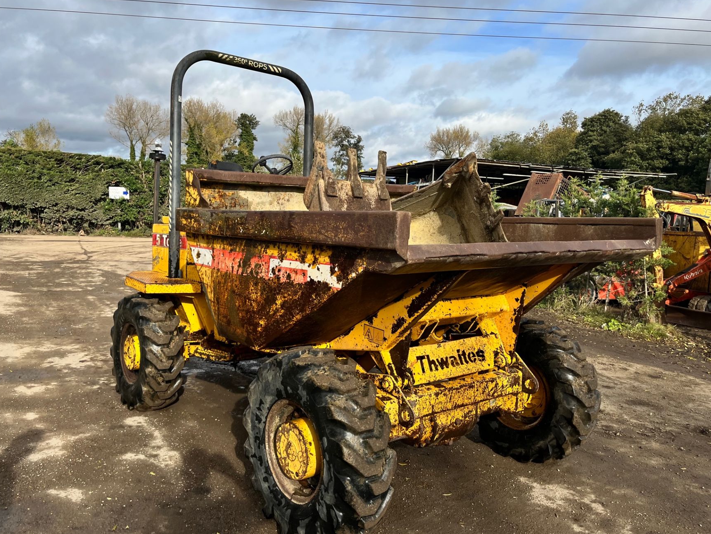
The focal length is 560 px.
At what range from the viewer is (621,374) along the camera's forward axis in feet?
19.2

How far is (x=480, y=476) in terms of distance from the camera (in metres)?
3.44

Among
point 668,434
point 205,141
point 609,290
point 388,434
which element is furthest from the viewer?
point 205,141

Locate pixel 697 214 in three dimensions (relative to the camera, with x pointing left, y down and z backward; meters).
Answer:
(-4.74, -0.73, -7.82)

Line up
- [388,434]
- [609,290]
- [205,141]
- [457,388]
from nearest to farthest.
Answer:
1. [388,434]
2. [457,388]
3. [609,290]
4. [205,141]

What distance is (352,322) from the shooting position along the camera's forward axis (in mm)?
2688

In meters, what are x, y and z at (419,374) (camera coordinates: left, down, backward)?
(-0.34, 0.57, -2.95)

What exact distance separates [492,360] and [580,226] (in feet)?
3.01

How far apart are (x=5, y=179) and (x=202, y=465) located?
1885 centimetres

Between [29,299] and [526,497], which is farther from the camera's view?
[29,299]

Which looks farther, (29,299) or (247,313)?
(29,299)

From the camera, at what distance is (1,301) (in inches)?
324

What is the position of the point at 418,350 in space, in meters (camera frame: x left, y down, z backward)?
(-0.34, 0.45, -3.00)

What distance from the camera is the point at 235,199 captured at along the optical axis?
12.9 ft

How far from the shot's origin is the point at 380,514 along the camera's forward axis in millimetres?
2343

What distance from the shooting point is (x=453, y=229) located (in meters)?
3.15

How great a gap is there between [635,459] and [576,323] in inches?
185

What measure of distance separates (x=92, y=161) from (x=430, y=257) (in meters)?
20.9

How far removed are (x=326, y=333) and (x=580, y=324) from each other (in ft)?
21.0

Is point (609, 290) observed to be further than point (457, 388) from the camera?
Yes

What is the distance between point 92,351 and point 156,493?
332 centimetres

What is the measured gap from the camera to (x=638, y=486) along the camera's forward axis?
3.40 meters

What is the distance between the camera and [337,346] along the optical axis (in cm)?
292
